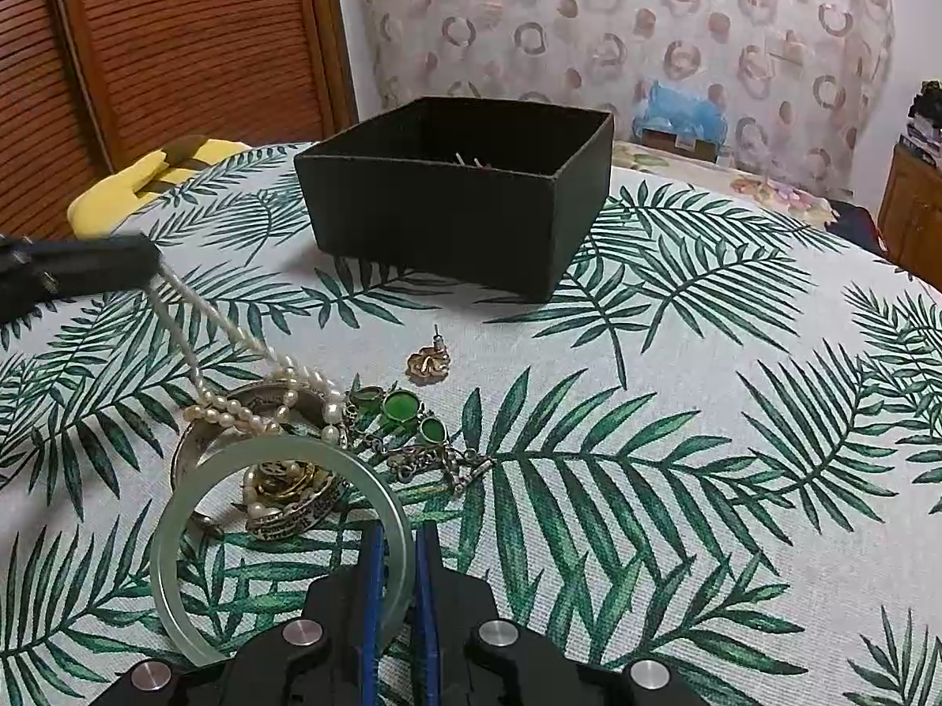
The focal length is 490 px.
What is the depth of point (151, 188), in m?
0.618
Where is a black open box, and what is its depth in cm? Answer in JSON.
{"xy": [450, 191], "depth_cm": 17.9}
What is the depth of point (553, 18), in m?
1.382
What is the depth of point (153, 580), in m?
0.118
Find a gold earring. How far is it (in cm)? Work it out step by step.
Pixel: (430, 362)
Edge pixels: (412, 381), (448, 348)
Span in pixels = sqrt((448 - 412)**2 + (381 - 348)**2) = 49 px
Physical span ~ 1.9 cm
Distance from the camera = focal length * physical span / span in pixels = 490 * 1.9 / 49 = 19.0 cm
